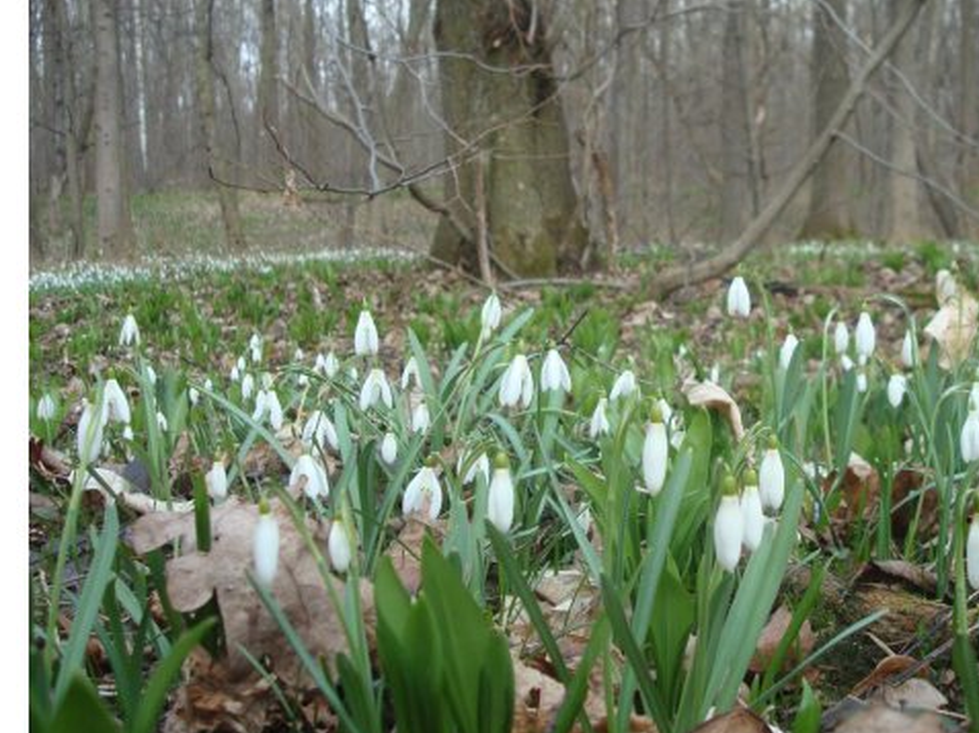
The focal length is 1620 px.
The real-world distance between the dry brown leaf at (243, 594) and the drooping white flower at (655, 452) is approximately 11.9 centimeters.
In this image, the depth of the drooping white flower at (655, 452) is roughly 46.1 centimeters.
